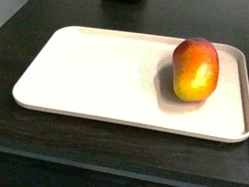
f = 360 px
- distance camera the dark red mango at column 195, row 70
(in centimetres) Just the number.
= 44.3
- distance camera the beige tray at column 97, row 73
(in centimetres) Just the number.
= 51.7
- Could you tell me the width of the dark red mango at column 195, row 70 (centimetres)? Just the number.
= 5.6
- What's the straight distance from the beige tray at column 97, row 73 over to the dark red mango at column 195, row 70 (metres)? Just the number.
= 0.143
